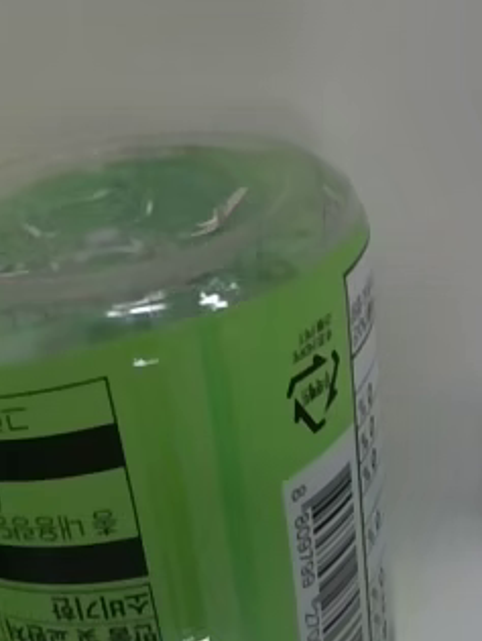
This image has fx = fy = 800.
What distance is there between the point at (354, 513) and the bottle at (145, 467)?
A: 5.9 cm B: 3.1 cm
B
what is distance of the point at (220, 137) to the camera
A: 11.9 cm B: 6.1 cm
A
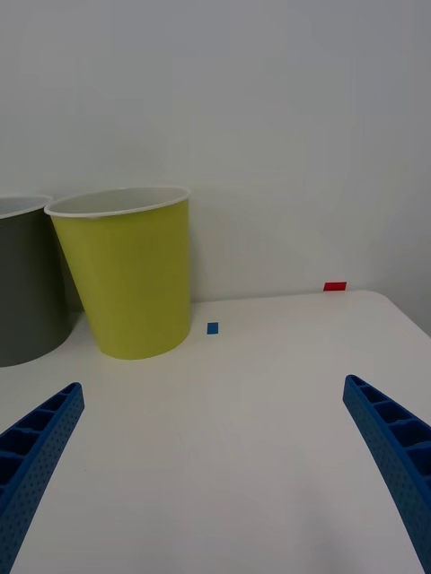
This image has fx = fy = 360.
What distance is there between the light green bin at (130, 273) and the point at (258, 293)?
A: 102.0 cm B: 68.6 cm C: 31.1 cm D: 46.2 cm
C
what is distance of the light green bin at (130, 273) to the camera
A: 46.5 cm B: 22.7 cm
A
